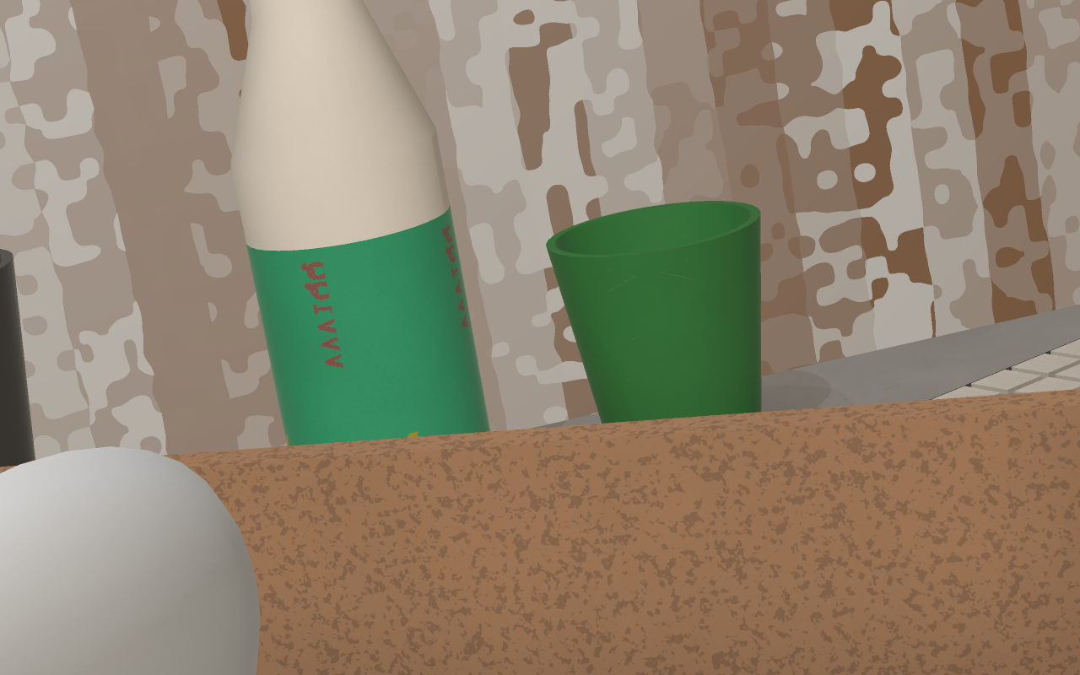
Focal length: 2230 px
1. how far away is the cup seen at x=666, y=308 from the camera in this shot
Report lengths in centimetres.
71.4 cm.
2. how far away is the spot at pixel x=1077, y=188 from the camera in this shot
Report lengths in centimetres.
115.6 cm.
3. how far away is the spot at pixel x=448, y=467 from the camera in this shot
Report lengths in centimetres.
55.5 cm.
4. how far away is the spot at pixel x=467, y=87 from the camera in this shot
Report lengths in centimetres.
107.5 cm.
